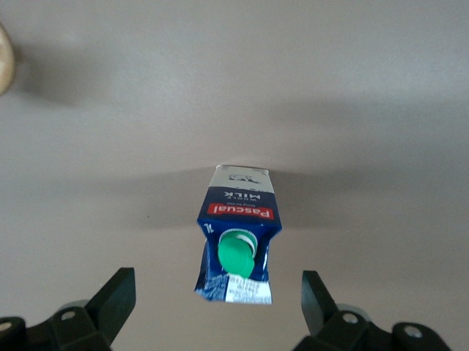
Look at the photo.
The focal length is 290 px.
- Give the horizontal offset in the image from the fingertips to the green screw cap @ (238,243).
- right by 1.2 cm
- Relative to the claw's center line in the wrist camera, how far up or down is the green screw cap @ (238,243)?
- up by 0.8 cm
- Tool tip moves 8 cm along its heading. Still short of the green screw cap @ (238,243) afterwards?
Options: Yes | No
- No
